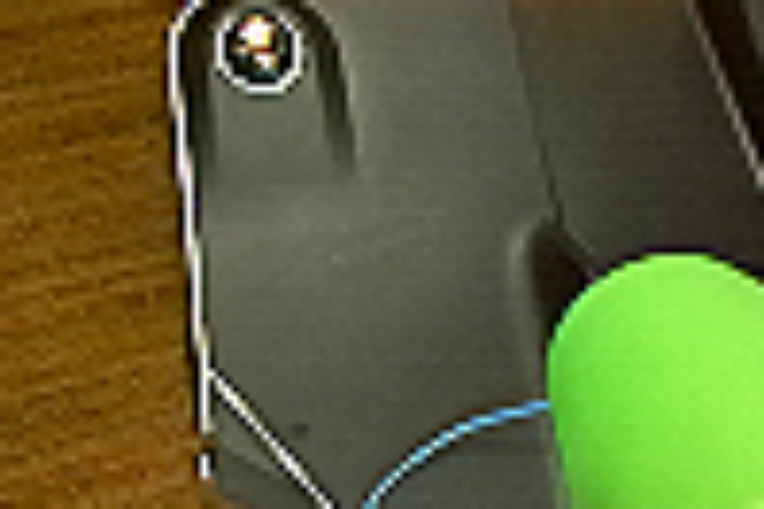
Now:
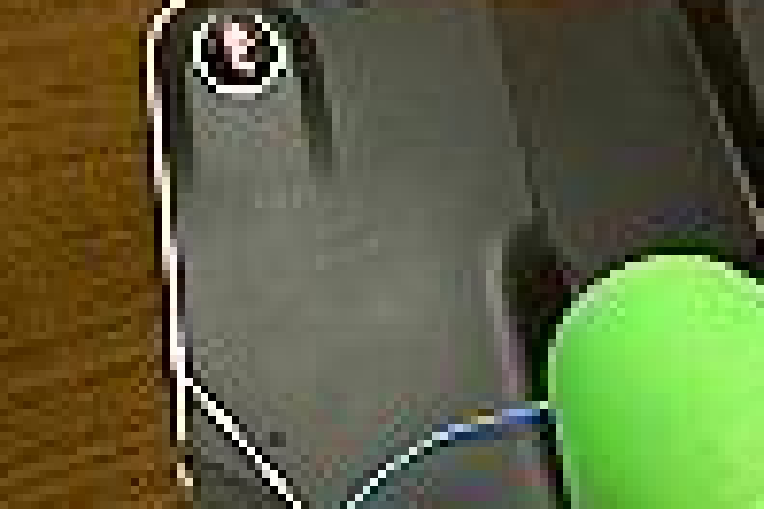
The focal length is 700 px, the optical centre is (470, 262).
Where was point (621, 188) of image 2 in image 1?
[637, 184]
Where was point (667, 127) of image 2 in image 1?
[683, 122]
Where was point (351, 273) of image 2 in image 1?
[372, 268]
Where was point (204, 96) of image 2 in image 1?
[227, 94]
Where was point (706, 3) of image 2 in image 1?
out of view
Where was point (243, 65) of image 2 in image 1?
[265, 64]
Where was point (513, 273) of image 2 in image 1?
[533, 266]
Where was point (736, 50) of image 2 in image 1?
[752, 45]
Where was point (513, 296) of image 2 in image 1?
[532, 290]
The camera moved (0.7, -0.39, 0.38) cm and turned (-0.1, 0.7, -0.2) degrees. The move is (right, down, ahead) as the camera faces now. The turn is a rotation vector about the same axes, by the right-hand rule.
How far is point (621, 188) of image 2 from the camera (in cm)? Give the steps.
In image 1: (637, 184)
Lens distortion: small
With the camera's turn undone = (637, 184) rotated by (0.1, -0.7, 0.2) degrees = (628, 184)
Shift in x = 628 - 621 = 7 px, too small to triangulate
Depth by eye ~ 51.7 cm
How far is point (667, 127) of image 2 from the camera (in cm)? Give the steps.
In image 1: (683, 122)
Lens distortion: small
With the camera's turn undone = (683, 122) rotated by (0.1, -0.7, 0.2) degrees = (674, 122)
Shift in x = 674 - 667 = 7 px, too small to triangulate
Depth by eye ~ 54.1 cm
